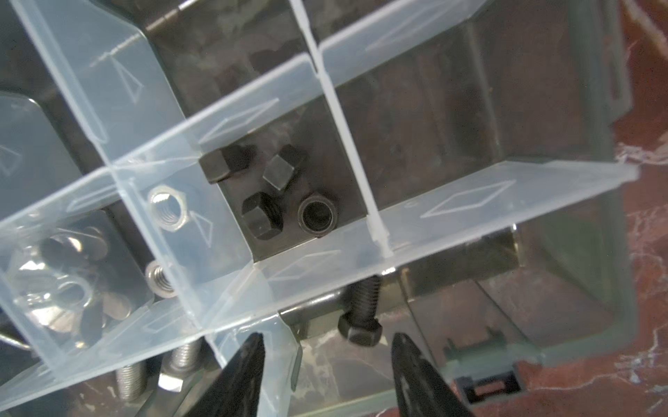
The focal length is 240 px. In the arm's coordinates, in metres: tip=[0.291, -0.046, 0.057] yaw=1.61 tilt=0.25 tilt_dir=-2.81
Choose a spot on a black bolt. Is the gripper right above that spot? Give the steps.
Black bolt: pixel (359, 314)
Spot straight below the gripper: (334, 279)
Offset right in the image ≈ 0.014 m
Offset up in the image ≈ -0.009 m
Image right, in the arm's axes = (cos(yaw), sin(yaw)) = (cos(1.61), sin(1.61)) = (-0.039, 0.999)
Image up, in the arm's axes = (-sin(yaw), cos(yaw)) = (-0.999, -0.039)
Move = offset right * image right + offset up * image up = 0.014 * (-0.039, 0.999) + (-0.009) * (-0.999, -0.039) = (0.008, 0.014) m
Goal = tip + move = (0.291, -0.046) + (0.008, 0.014) = (0.299, -0.032) m
Distance to move = sqrt(0.008^2 + 0.014^2) = 0.016 m
Lined up (within 0.02 m)? 0.016 < 0.02, so yes
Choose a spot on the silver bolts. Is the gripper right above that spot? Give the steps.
Silver bolts: pixel (180, 365)
Spot straight below the gripper: (334, 279)
Offset right in the image ≈ -0.093 m
Offset up in the image ≈ -0.048 m
Image right, in the arm's axes = (cos(yaw), sin(yaw)) = (cos(1.61), sin(1.61)) = (-0.039, 0.999)
Image up, in the arm's axes = (-sin(yaw), cos(yaw)) = (-0.999, -0.039)
Move = offset right * image right + offset up * image up = -0.093 * (-0.039, 0.999) + (-0.048) * (-0.999, -0.039) = (0.052, -0.091) m
Goal = tip + move = (0.291, -0.046) + (0.052, -0.091) = (0.343, -0.137) m
Distance to move = sqrt(0.052^2 + (-0.091)^2) = 0.105 m
Lined up (within 0.02 m)? 0.105 >= 0.02, so no
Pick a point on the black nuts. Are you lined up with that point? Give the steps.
Black nuts: pixel (280, 172)
Spot straight below the gripper: (334, 279)
Offset right in the image ≈ -0.025 m
Offset up in the image ≈ 0.062 m
Image right, in the arm's axes = (cos(yaw), sin(yaw)) = (cos(1.61), sin(1.61)) = (-0.039, 0.999)
Image up, in the arm's axes = (-sin(yaw), cos(yaw)) = (-0.999, -0.039)
Move = offset right * image right + offset up * image up = -0.025 * (-0.039, 0.999) + 0.062 * (-0.999, -0.039) = (-0.061, -0.027) m
Goal = tip + move = (0.291, -0.046) + (-0.061, -0.027) = (0.230, -0.073) m
Distance to move = sqrt((-0.061)^2 + (-0.027)^2) = 0.067 m
Lined up (within 0.02 m)? 0.067 >= 0.02, so no
